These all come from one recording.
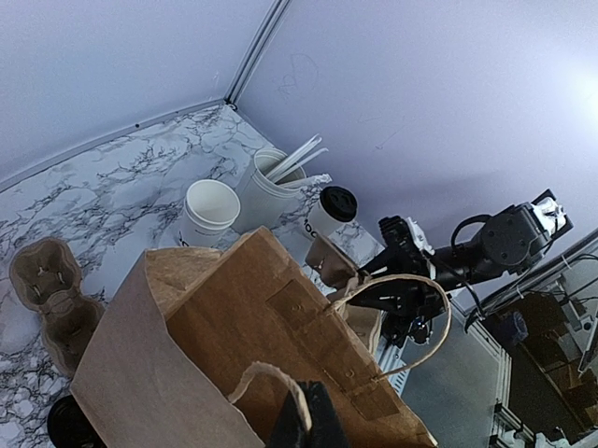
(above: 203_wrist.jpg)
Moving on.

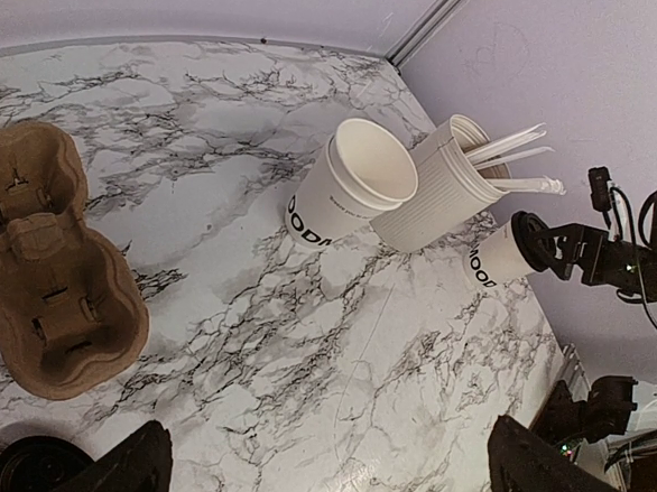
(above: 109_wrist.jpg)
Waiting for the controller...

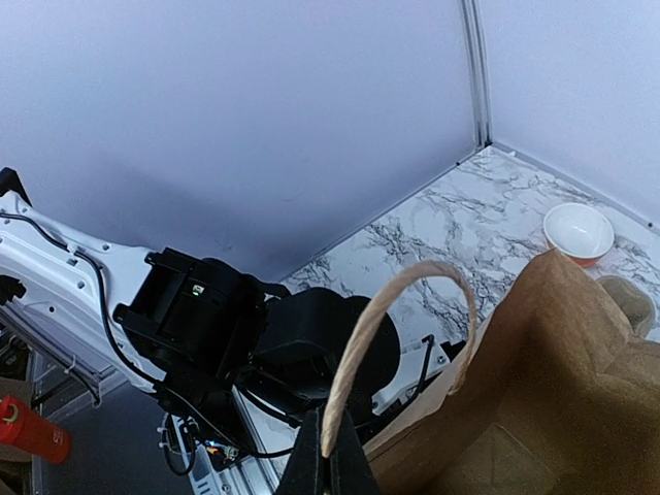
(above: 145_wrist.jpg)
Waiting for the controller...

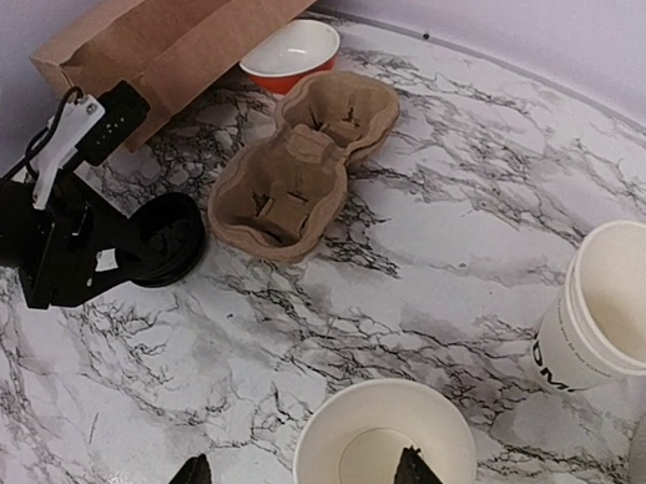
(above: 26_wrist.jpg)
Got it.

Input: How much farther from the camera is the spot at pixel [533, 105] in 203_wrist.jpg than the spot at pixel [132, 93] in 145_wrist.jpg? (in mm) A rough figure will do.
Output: 137 millimeters
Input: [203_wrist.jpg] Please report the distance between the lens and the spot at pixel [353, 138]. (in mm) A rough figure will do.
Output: 816 millimeters
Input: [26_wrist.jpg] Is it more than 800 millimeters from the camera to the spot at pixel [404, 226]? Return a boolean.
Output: false
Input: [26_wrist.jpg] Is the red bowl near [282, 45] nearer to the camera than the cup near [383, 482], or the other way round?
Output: the cup
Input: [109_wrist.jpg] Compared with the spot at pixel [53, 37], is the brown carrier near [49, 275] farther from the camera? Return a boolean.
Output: false
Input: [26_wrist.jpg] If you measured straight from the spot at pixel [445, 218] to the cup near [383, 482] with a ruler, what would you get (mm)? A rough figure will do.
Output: 227 millimeters
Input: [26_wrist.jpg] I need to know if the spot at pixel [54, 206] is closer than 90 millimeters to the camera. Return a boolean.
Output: false
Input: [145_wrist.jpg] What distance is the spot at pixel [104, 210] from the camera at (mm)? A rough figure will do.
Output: 467 millimeters
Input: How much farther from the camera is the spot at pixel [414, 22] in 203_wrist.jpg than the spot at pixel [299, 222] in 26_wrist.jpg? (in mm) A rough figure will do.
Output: 220 millimeters
